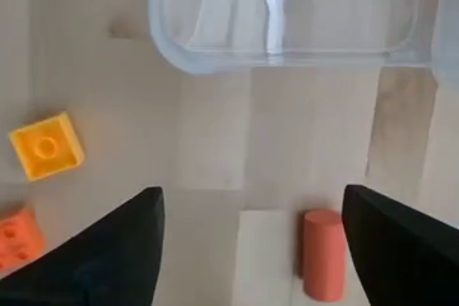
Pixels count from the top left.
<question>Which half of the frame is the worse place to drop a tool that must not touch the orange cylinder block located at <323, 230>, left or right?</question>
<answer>Right</answer>
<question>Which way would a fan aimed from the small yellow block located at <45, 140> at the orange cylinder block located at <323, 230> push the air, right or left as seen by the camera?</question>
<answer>Right</answer>
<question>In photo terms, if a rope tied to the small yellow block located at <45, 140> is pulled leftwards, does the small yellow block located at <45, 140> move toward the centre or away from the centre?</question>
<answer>Away from the centre</answer>
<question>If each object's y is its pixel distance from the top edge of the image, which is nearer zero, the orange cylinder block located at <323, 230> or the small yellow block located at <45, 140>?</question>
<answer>The small yellow block</answer>
